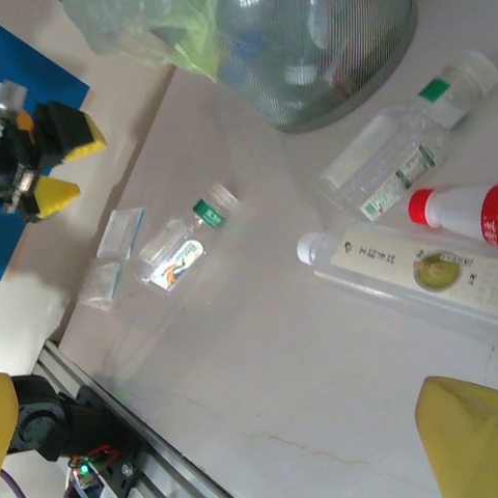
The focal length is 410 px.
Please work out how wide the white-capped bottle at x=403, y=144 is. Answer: Just about 6.6 cm.
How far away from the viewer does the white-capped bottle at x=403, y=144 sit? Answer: Looks like 33.5 cm.
